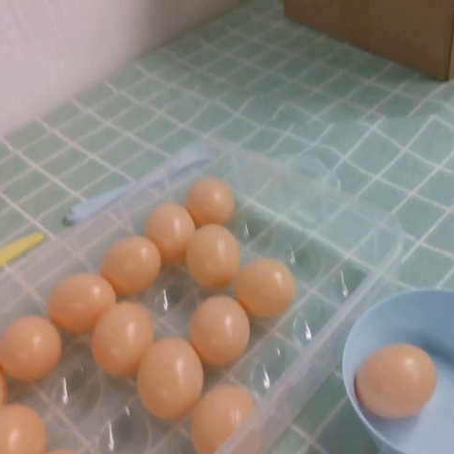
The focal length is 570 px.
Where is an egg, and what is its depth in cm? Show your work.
Pixel: (394, 381)
Endpoints: (373, 413), (419, 348)
Size in the image = √((419 - 373)² + (413 - 348)²) = 80 px
Real size ≈ 5.0 cm
Depth = focal length × real size / size in the image = 570 × 5.0 / 80 = 35.6 cm
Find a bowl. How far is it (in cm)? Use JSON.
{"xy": [423, 310], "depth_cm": 40.1}
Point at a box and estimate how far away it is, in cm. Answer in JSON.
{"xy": [368, 237], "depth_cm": 48.1}
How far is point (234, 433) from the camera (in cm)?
32.7
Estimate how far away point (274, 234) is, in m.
0.531
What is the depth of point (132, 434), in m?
0.398
